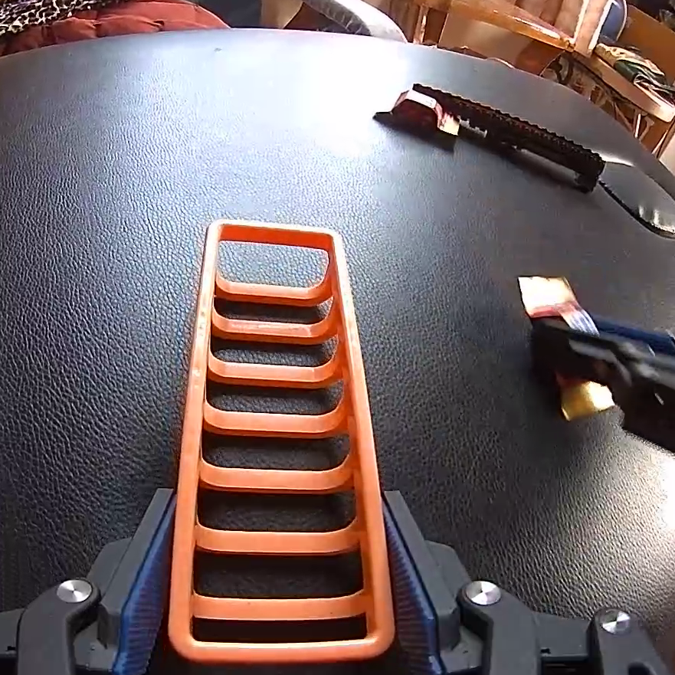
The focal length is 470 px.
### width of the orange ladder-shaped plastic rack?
49 mm

